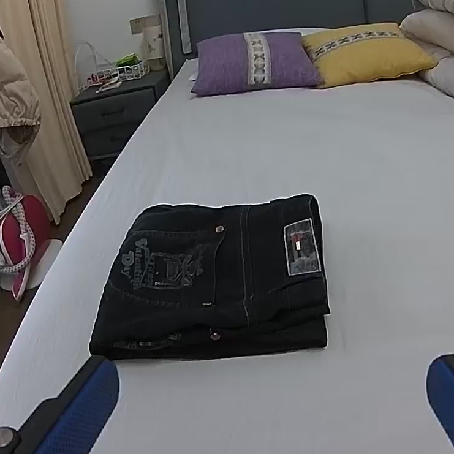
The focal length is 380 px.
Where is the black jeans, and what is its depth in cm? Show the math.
Position in the image: (219, 280)
Edge pixels: (103, 288), (325, 272)
Size in the image = √((325 − 103)² + (288 − 272)²) = 223 px
True size ≈ 25.6 cm
Distance from the camera = focal length × true size / size in the image = 380 × 25.6 / 223 = 43.6 cm
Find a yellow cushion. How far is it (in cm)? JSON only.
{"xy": [372, 53], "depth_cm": 110.6}
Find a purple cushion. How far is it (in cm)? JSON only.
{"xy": [255, 62], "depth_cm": 104.5}
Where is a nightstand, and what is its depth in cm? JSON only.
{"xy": [114, 117], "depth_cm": 166.8}
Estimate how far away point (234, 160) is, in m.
0.69
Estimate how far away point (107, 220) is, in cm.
56.9
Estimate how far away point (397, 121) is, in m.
0.84
